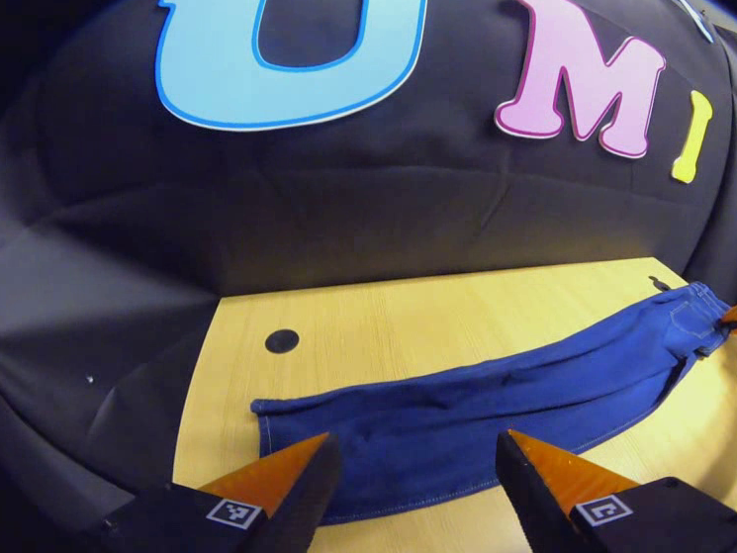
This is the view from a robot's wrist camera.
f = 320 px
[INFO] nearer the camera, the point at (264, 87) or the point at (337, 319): the point at (264, 87)
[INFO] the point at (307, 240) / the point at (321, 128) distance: 20.0cm
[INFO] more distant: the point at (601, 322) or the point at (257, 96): the point at (601, 322)
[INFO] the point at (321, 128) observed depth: 32.1cm
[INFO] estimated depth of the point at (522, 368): 38.1cm
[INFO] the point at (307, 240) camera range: 47.0cm
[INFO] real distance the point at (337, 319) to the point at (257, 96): 38.8cm
